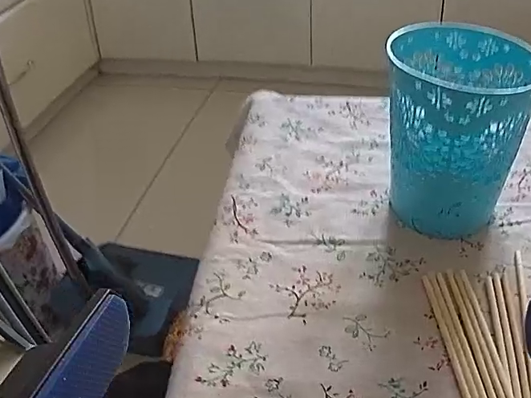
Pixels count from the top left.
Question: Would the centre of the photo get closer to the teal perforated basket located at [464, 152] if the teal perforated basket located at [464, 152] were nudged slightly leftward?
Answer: Yes

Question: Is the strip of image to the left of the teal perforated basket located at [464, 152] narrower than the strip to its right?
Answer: No

